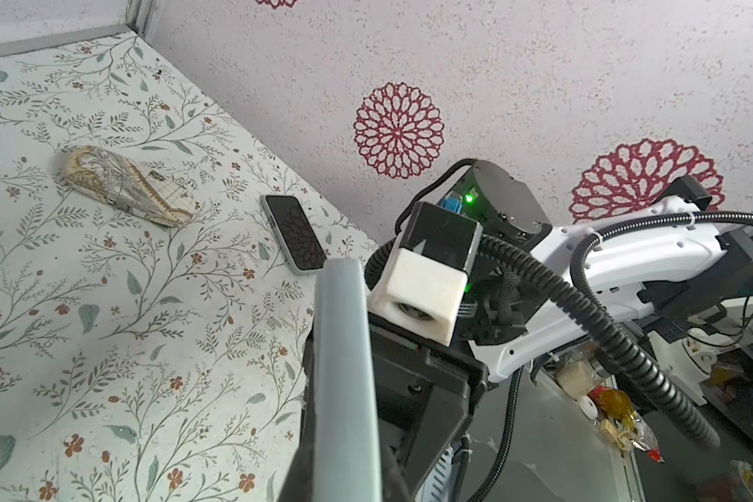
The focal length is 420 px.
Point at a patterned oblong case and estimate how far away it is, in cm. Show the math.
Position in the image: (129, 186)
Edges: (121, 209), (138, 165)
Size in pixels = sqrt((138 - 121)^2 + (209 - 165)^2) = 47 px
Actual size: about 5.7 cm
Distance from the camera = focal length * actual size / size in pixels = 420 * 5.7 / 47 = 50.9 cm
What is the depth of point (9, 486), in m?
0.33
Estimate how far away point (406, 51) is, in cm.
71.0
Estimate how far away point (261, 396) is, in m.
0.49
